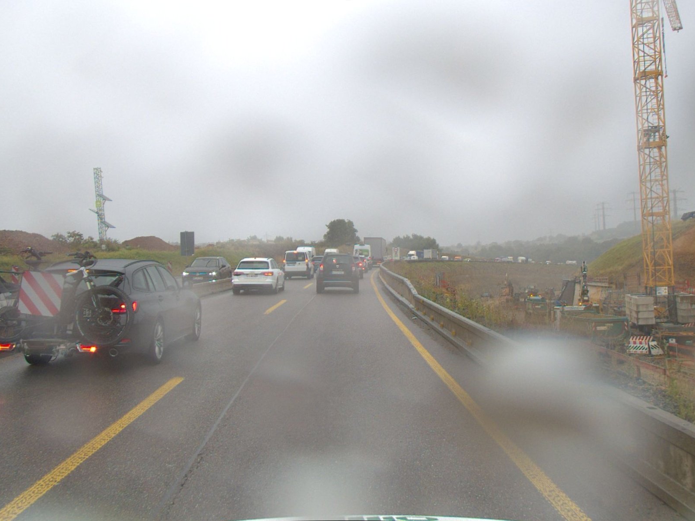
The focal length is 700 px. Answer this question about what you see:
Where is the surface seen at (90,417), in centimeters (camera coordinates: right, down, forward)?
(-294, 171, 801)

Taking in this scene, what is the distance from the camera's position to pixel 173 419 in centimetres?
853

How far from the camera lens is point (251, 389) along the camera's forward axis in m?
8.21

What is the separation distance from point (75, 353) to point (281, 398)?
2377 mm

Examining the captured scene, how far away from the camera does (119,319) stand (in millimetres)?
8193

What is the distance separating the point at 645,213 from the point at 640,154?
4.34 meters

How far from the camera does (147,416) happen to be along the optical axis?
696cm

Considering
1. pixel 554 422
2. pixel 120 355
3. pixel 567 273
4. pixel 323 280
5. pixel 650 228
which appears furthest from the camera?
pixel 650 228

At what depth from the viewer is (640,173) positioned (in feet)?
176

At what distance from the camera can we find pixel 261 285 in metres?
26.9

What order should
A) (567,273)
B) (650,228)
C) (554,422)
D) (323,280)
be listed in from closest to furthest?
1. (554,422)
2. (567,273)
3. (323,280)
4. (650,228)

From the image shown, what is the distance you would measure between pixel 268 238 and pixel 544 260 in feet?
65.0

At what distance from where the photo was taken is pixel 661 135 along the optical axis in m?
52.1

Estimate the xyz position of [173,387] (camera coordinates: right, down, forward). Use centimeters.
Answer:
(-209, 145, 842)

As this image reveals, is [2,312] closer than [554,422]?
No

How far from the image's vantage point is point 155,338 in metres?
8.72

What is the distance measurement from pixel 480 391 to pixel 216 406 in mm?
2986

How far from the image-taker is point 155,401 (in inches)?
311

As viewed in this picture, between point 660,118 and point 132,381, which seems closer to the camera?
point 132,381

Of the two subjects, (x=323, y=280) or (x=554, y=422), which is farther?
(x=323, y=280)

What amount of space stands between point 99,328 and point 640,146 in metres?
52.6

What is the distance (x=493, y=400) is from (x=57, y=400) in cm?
486

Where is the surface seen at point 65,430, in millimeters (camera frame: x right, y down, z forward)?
(-3136, 1802, 7803)
